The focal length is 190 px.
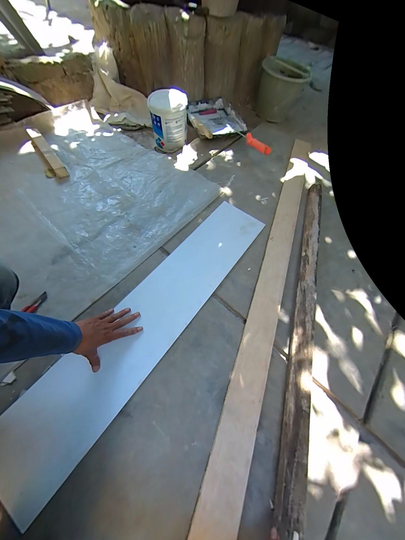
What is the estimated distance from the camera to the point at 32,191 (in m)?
0.76

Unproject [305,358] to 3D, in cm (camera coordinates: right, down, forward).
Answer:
(27.0, 23.1, 49.2)

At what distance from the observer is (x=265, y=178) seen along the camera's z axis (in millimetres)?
892

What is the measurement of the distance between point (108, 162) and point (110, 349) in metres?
0.83

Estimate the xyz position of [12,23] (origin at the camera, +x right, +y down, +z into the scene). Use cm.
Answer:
(-85.2, -110.5, 84.2)

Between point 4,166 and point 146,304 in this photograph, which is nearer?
point 146,304

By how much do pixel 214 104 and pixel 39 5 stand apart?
4.724 ft

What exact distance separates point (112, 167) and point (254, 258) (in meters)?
0.76

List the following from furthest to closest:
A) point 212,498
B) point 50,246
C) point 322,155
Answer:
point 322,155, point 50,246, point 212,498

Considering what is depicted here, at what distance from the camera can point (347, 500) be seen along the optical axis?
0.42 metres

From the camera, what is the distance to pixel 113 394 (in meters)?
0.47

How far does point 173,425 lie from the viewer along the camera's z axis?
0.45m

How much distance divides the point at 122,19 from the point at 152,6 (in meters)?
0.19

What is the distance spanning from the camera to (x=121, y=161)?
89.8 cm

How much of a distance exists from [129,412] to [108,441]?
6.4cm

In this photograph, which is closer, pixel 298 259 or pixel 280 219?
pixel 298 259

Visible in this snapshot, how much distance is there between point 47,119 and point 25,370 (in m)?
1.10

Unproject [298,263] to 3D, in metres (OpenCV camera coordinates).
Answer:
(0.343, -0.022, 0.671)

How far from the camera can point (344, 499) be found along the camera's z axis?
42.2cm

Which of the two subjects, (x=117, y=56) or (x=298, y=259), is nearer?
(x=298, y=259)

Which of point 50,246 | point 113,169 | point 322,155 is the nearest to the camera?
point 50,246

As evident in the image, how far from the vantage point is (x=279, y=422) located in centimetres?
46.7

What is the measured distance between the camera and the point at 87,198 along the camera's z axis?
0.77m
